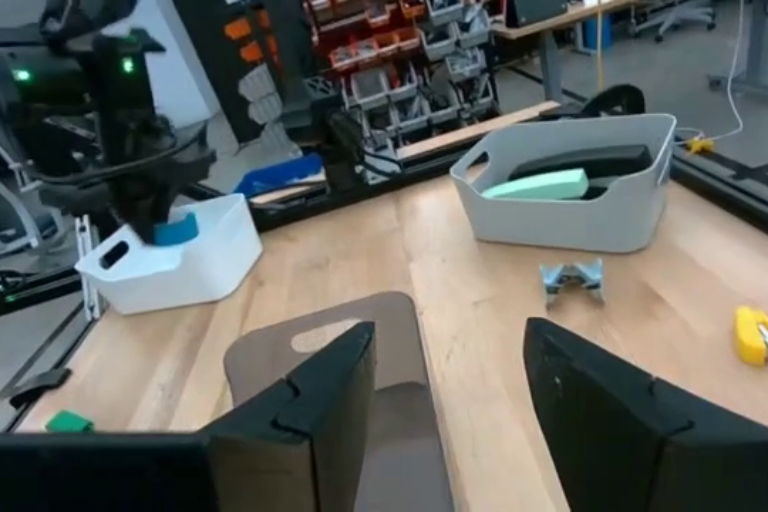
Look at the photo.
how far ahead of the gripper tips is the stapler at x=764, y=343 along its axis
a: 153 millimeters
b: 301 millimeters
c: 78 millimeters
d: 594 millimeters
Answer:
a: 153 millimeters
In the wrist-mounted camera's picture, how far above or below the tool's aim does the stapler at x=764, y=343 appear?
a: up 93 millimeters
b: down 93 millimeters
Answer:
b: down 93 millimeters
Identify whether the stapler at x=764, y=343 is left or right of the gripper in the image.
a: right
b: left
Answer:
a: right
